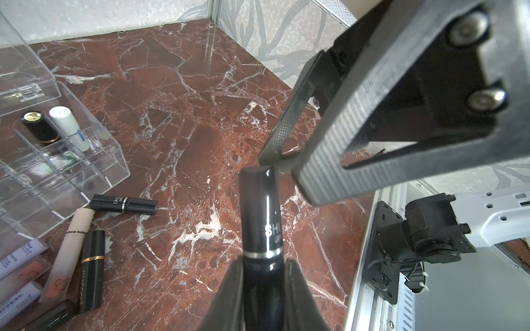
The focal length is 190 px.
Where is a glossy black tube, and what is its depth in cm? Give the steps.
Location: (258, 186)
Edge pixels: (243, 249), (283, 248)
Apparent size = √((283 - 243)² + (249 - 248)²) = 40 px
Actual size ≈ 1.8 cm
Distance = focal length · actual size / apparent size = 190 · 1.8 / 40 = 8.6 cm
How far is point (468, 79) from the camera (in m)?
0.06
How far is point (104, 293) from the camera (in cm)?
21.6
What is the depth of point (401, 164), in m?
0.06
